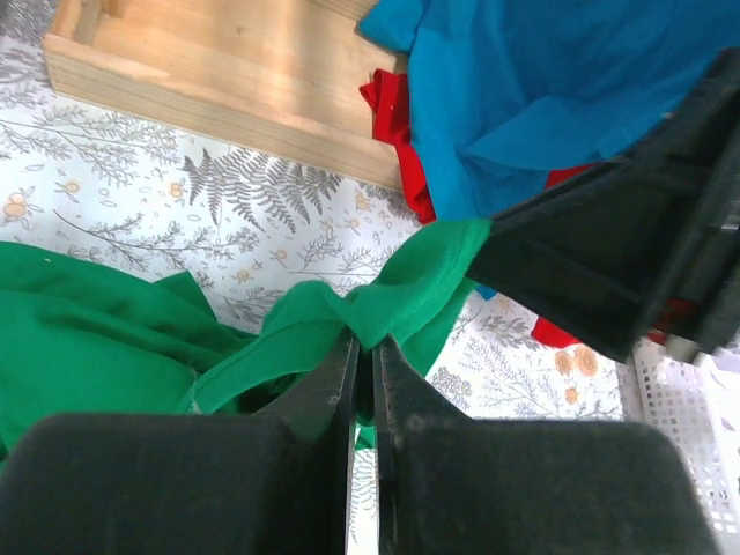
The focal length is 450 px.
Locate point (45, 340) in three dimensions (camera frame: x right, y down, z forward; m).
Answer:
(-0.196, 0.034, 0.267)

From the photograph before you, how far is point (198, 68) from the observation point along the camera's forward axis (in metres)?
0.44

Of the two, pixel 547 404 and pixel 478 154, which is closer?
pixel 478 154

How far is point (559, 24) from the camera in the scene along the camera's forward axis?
1.507 feet

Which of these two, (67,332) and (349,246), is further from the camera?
(349,246)

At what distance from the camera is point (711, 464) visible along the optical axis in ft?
1.55

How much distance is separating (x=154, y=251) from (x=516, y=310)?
392mm

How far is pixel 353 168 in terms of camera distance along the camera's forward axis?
1.532 feet

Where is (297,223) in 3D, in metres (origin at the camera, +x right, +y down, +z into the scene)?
(-0.074, -0.059, 0.442)

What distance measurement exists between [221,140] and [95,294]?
0.19 meters

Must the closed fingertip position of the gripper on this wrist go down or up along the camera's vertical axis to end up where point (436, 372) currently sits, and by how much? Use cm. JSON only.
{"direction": "down", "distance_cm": 7.2}

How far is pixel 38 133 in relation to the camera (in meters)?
0.36

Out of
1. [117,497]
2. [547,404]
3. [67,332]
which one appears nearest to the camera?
[117,497]

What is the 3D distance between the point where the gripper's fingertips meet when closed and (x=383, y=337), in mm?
18

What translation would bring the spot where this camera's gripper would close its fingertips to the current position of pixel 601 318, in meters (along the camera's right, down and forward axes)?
(0.089, -0.006, 0.017)

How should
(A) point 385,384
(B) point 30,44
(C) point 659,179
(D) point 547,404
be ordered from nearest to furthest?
(A) point 385,384 < (C) point 659,179 < (B) point 30,44 < (D) point 547,404

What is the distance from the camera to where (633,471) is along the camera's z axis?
0.03 m

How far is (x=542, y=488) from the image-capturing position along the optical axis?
3.1cm

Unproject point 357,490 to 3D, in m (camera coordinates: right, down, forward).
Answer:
(-0.013, 0.180, 0.390)

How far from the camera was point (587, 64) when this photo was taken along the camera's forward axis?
0.45 meters

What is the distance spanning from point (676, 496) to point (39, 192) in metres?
0.44

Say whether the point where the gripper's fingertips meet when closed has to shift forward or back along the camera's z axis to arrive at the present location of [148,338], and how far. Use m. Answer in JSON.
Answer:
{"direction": "forward", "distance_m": 0.155}

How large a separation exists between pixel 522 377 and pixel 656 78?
31.6 cm

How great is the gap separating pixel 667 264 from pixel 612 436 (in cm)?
13.6

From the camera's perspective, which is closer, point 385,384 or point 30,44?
point 385,384

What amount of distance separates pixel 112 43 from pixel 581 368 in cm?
61.0

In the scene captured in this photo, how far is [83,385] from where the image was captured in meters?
0.28
